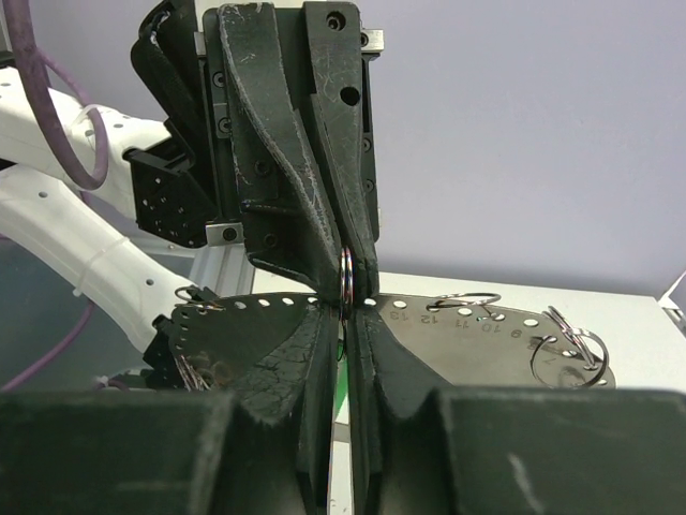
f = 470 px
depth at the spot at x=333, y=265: 14.0cm.
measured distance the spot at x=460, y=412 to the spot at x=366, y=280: 10.8cm.
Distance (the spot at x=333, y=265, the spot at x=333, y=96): 6.7cm.
